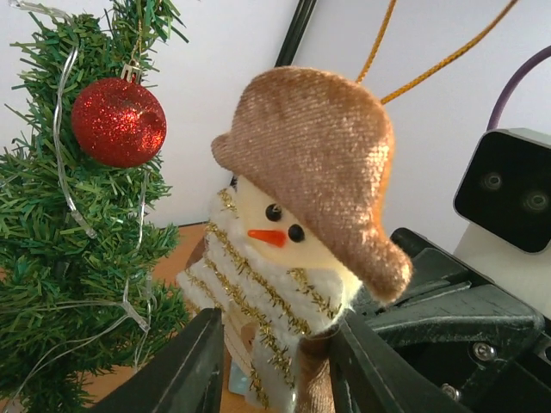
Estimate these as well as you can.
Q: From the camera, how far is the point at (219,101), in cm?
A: 82.5 centimetres
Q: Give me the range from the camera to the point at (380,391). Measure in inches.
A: 2.4 inches
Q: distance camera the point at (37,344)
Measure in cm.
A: 25.1 centimetres
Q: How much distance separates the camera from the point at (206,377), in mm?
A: 79 millimetres
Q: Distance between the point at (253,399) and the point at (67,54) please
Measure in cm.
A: 19.7 centimetres
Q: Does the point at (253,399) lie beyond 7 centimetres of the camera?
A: yes
